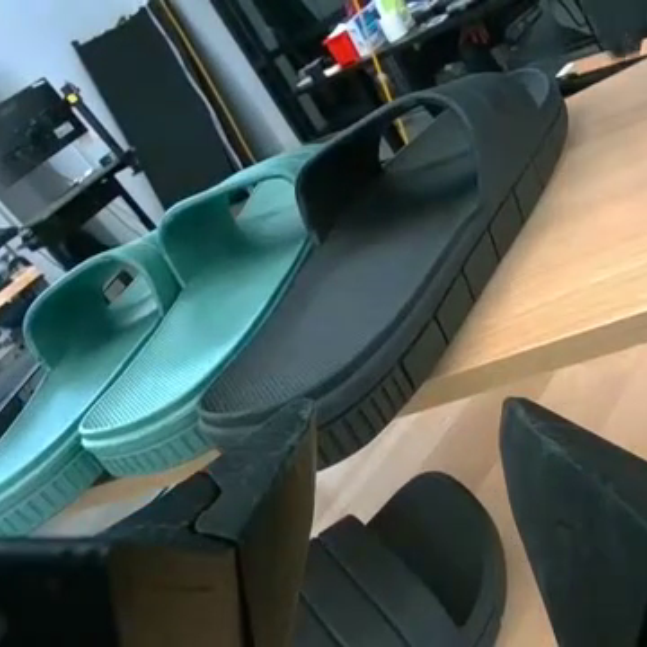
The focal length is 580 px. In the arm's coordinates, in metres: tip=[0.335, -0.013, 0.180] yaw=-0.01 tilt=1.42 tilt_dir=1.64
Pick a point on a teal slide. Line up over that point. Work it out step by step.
Teal slide: pixel (236, 254)
Going straight down, the gripper lands at: (488, 583)
Gap right in the image ≈ -0.088 m
Gap up in the image ≈ 0.219 m
Image right, in the arm's axes = (cos(yaw), sin(yaw)) = (cos(-0.01), sin(-0.01)) = (1.000, -0.010)
Image up, in the arm's axes = (-sin(yaw), cos(yaw)) = (0.010, 1.000)
Move = gap right × image right + gap up × image up = -0.088 × (1.000, -0.010) + 0.219 × (0.010, 1.000) = (-0.086, 0.220) m
Target = tip + move = (0.335, -0.013) + (-0.086, 0.220) = (0.249, 0.207) m
Length of the move = √((-0.086)² + 0.220²) = 0.236 m
Already lined up (within 0.02 m)? 0.236 ≥ 0.02, so no
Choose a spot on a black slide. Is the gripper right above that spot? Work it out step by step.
Black slide: pixel (416, 216)
Going straight down, the gripper lands at: (488, 583)
Gap right in the image ≈ 0.013 m (as if seen from straight overhead; perspective puts the point's pixel left of the landing spot)
Gap up in the image ≈ 0.152 m
Image right, in the arm's axes = (cos(yaw), sin(yaw)) = (cos(-0.01), sin(-0.01)) = (1.000, -0.010)
Image up, in the arm's axes = (-sin(yaw), cos(yaw)) = (0.010, 1.000)
Move = gap right × image right + gap up × image up = 0.013 × (1.000, -0.010) + 0.152 × (0.010, 1.000) = (0.015, 0.152) m
Target = tip + move = (0.335, -0.013) + (0.015, 0.152) = (0.350, 0.139) m
Length of the move = √(0.015² + 0.152²) = 0.153 m
Lined up (within 0.02 m)? 0.153 ≥ 0.02, so no
